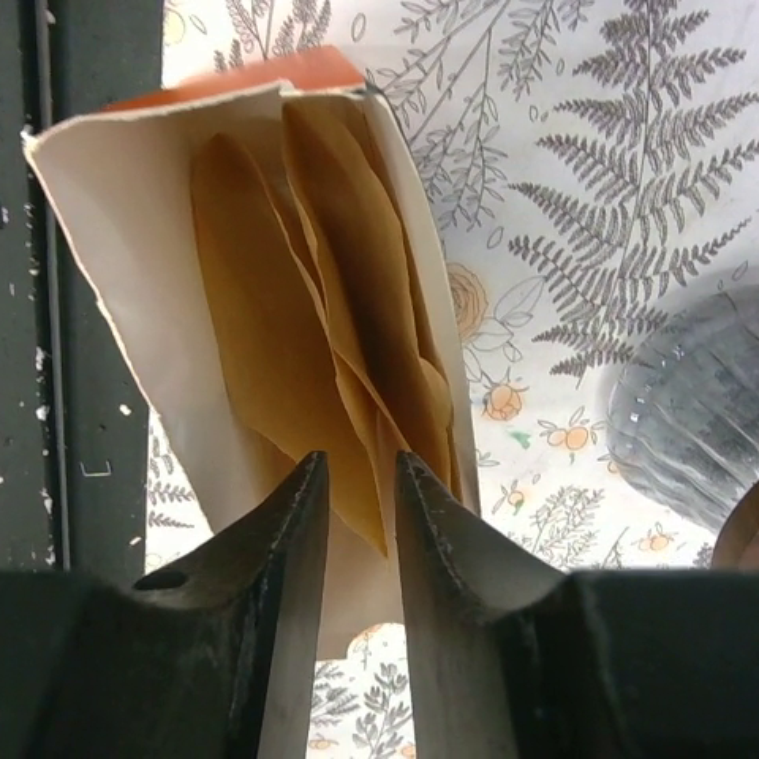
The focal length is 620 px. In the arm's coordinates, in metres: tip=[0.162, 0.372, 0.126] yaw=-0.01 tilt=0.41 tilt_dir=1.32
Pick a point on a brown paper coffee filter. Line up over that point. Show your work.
Brown paper coffee filter: at (328, 268)
Where the gripper would land: (354, 445)
Error right in the picture ≈ -0.004 m
Error up in the picture ≈ 0.040 m
Picture right, in the arm's axes = (cos(yaw), sin(yaw)) = (cos(-0.01), sin(-0.01)) = (1.000, -0.010)
Picture up, in the arm's axes = (-sin(yaw), cos(yaw)) = (0.010, 1.000)
Move = error right × picture right + error up × picture up = -0.004 × (1.000, -0.010) + 0.040 × (0.010, 1.000) = (-0.004, 0.040) m
New position = tip + move = (0.162, 0.372) + (-0.004, 0.040) = (0.158, 0.412) m
Distance to move = √((-0.004)² + 0.040²) = 0.040 m
Lined up before the move (within 0.02 m)? 0.040 ≥ 0.02, so no
